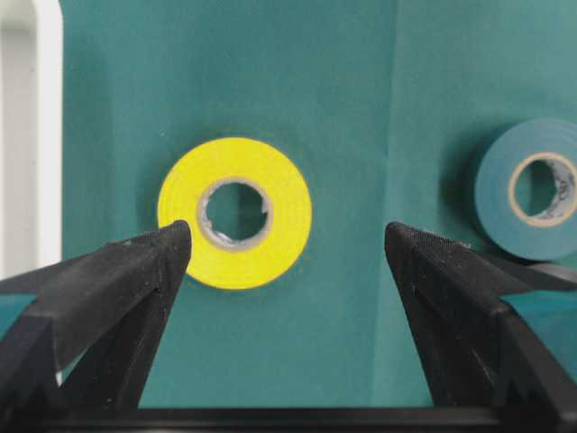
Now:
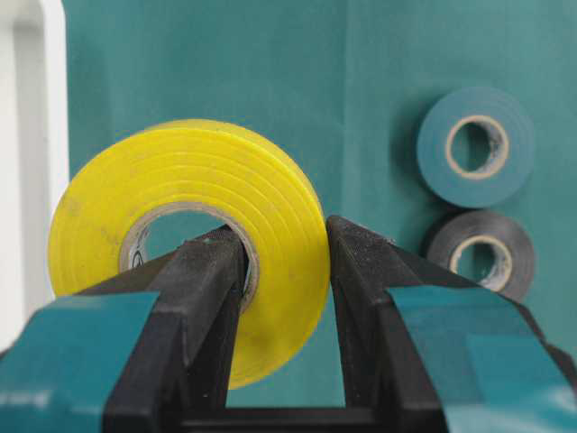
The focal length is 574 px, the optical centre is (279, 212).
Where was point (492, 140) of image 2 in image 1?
[560, 181]
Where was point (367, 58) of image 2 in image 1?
[418, 79]
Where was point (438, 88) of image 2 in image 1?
[499, 118]
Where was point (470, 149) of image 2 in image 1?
[532, 191]
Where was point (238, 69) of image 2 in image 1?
[265, 86]
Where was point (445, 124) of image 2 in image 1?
[510, 161]
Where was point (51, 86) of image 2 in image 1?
[42, 102]
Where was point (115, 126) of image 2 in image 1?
[118, 149]
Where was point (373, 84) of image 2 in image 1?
[424, 110]
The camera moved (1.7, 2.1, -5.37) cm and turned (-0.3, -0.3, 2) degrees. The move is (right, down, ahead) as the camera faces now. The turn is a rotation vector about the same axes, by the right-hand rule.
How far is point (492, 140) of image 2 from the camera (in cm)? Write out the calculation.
Match in image 1: (560, 181)
Lens distortion: small
Without the rotation = (560, 181) rotated by (0.3, 0.3, -2) degrees = (563, 168)
Disparity in x = 563 - 492 = 71 px
Pixels from centre = 563 - 279 = 284 px
Depth = (focal length × move right - pixels from centre × move ahead) / disparity = (574 × 1.7 - 284 × (-5.37)) / 71 = (975.8 - (-1525.08)) / 71 = 2500.88 / 71 = 35.2 cm
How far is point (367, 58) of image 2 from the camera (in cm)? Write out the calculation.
Match in image 1: (418, 79)
Lens distortion: small
Without the rotation = (418, 79) rotated by (0.3, 0.3, -2) degrees = (417, 71)
Disparity in x = 417 - 367 = 50 px
Pixels from centre = 417 - 279 = 138 px
Depth = (focal length × move right - pixels from centre × move ahead) / disparity = (574 × 1.7 - 138 × (-5.37)) / 50 = (975.8 - (-741.06)) / 50 = 1716.86 / 50 = 34.3 cm
